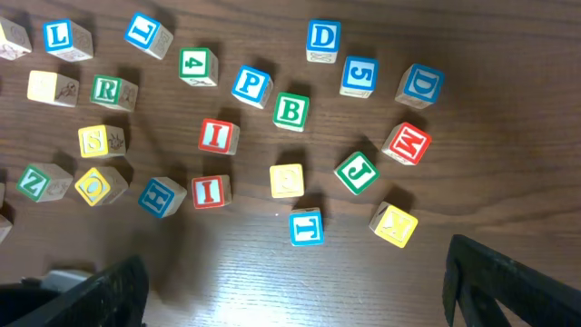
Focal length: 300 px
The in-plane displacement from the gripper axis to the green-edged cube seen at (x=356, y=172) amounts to 6.2 centimetres right and 5.1 centimetres down.
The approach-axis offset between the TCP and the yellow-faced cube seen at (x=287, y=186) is 17.2 centimetres.
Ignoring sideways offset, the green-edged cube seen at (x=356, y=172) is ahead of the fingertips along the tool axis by 17.3 centimetres.
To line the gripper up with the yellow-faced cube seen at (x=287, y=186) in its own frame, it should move 0.2 centimetres left and 6.5 centimetres down.
